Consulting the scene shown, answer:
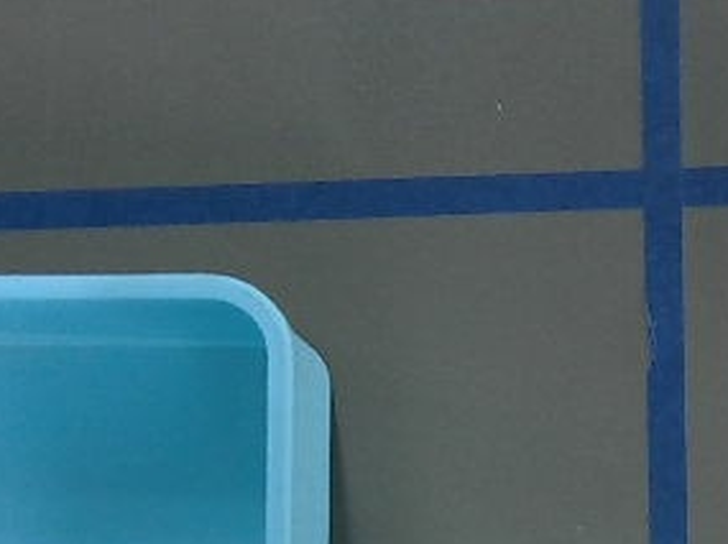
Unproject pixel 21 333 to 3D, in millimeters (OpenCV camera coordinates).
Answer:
(-91, 17, 325)

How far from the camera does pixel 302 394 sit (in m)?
0.230

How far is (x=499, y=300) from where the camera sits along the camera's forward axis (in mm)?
313

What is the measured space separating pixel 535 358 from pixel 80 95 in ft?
0.463

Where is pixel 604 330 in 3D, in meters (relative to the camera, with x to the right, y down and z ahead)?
(0.064, 0.015, 0.309)

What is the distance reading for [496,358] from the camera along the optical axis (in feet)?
1.024

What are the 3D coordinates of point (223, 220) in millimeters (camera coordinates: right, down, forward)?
(-37, -13, 324)

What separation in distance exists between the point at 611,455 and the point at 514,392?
3.1cm

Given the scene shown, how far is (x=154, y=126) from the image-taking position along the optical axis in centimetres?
32.9

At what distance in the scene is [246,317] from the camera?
0.773 feet

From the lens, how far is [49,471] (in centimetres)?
32.1

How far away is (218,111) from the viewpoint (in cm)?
32.7

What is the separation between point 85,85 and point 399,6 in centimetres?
8.7

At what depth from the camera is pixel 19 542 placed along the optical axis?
0.321 meters

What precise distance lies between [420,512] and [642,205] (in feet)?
0.331

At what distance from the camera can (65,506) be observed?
32.0cm

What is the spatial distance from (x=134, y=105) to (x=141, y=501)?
0.348ft

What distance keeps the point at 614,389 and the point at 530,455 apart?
0.094 ft
